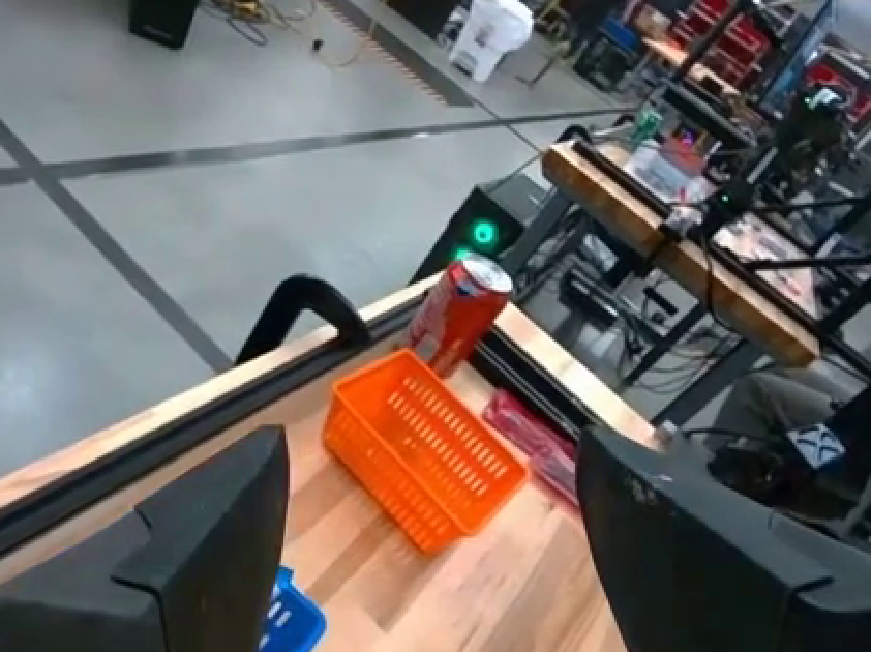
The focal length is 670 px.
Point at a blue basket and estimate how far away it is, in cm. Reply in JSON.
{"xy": [294, 621], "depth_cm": 36.9}
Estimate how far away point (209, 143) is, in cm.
263.4
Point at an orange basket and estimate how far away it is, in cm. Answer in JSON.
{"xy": [396, 419], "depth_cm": 59.9}
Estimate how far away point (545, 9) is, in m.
5.600
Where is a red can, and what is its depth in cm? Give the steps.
Position in the image: (464, 305)
Edge pixels: (429, 292), (485, 332)
Size in pixels = √((485 − 429)² + (332 − 292)²) = 69 px
Actual size ≈ 6.4 cm
Depth = focal length × actual size ÷ size in pixels = 670 × 6.4 ÷ 69 = 62.1 cm
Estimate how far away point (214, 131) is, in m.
2.722
